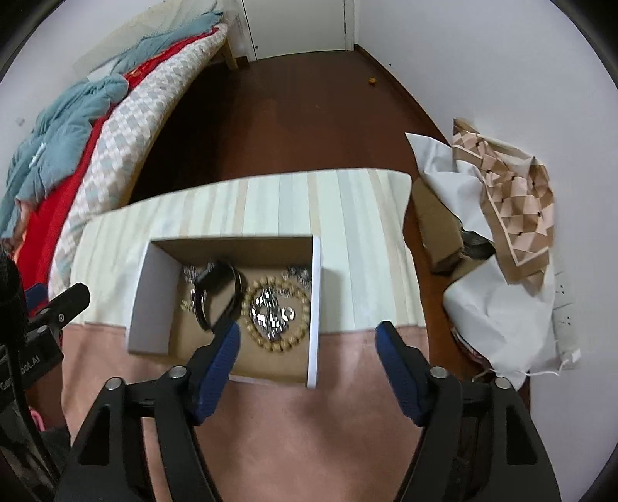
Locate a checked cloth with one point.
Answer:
(514, 201)

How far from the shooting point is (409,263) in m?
0.280

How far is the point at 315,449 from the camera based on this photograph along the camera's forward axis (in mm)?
186

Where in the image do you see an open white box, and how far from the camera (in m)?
(155, 301), 0.216 m

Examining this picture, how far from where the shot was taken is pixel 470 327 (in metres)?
0.491

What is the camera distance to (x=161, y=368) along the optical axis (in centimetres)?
22.7

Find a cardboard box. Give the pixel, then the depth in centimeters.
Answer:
(437, 232), 59.1 centimeters

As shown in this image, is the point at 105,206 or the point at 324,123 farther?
the point at 324,123

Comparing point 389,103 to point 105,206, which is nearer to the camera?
point 105,206

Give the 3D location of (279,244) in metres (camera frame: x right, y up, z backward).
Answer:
(-0.024, 0.016, -0.210)

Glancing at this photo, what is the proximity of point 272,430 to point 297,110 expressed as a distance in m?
1.305

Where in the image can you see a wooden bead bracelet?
(276, 313)

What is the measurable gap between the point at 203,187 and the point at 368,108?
1.124 m

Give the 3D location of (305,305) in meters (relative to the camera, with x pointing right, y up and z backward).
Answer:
(-0.001, -0.043, -0.237)

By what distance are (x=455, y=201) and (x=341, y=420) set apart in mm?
584

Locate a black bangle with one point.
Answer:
(220,290)

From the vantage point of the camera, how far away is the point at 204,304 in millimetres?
251

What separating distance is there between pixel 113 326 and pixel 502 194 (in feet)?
2.912

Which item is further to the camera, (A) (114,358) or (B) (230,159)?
(B) (230,159)

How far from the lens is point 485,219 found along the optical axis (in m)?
0.516

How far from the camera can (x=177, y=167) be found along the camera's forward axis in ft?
3.216

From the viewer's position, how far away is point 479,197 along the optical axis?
54.0 cm
